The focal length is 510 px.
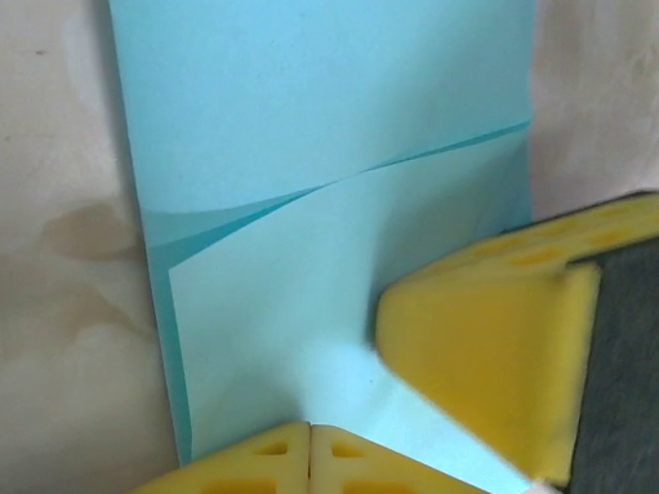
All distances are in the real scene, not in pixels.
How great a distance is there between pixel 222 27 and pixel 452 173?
2.29 inches

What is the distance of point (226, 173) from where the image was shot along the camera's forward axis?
0.076 meters

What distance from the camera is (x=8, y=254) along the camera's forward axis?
0.059 metres

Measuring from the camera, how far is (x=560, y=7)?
129mm

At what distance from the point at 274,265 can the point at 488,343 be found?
36 millimetres

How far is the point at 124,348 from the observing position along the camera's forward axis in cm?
7.0

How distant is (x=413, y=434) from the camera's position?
115 mm

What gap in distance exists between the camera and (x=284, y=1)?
79mm

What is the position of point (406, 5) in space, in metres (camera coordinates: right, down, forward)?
(0.014, -0.044, 0.096)

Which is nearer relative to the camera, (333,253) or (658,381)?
(658,381)

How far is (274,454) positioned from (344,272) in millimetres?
34

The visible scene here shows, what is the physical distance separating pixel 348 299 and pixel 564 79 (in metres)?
0.088

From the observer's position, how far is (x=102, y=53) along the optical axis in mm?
63

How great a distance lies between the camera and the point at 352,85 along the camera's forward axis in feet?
0.294

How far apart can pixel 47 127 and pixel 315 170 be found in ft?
0.136

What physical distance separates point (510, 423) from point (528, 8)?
94mm

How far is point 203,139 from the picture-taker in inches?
2.87

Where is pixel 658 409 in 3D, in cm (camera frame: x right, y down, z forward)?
(4.6, 2.3, 7.2)

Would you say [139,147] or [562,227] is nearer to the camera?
[139,147]

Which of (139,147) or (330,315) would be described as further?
(330,315)

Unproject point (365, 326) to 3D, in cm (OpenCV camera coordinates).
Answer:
(0.7, 1.6, 9.9)
